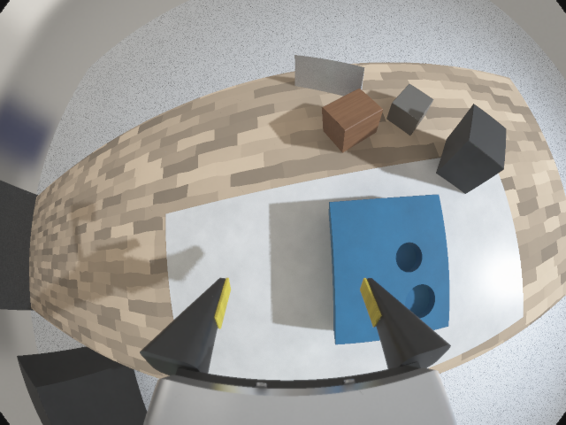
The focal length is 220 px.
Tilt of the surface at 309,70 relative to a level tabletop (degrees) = 69 degrees
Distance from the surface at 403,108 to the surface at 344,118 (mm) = 96 millimeters
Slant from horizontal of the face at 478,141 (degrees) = 1 degree
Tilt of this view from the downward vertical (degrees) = 18 degrees
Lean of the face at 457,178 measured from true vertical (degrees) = 0 degrees
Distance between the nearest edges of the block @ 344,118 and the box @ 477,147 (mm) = 105 millimeters
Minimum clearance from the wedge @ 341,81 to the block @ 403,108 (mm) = 55 millimeters
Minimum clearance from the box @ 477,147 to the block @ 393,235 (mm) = 57 millimeters
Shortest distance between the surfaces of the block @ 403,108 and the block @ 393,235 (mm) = 108 millimeters
